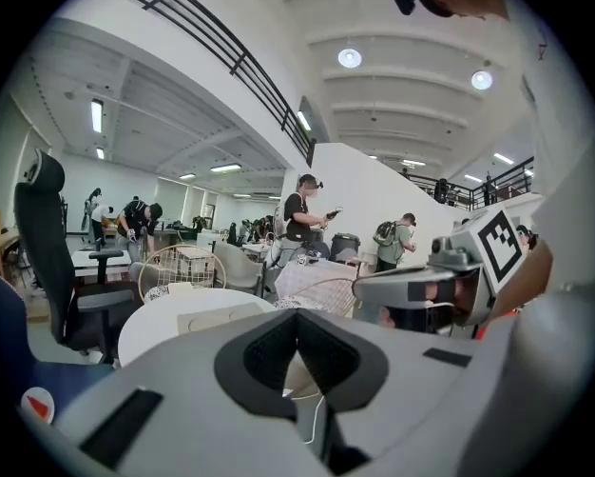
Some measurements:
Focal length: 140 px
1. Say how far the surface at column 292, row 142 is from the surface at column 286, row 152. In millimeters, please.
679 millimeters
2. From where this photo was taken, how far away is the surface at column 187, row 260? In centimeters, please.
143.5 centimeters
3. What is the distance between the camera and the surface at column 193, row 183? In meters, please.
4.871 meters
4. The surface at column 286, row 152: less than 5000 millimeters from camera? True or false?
true
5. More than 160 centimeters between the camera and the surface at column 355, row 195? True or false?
true
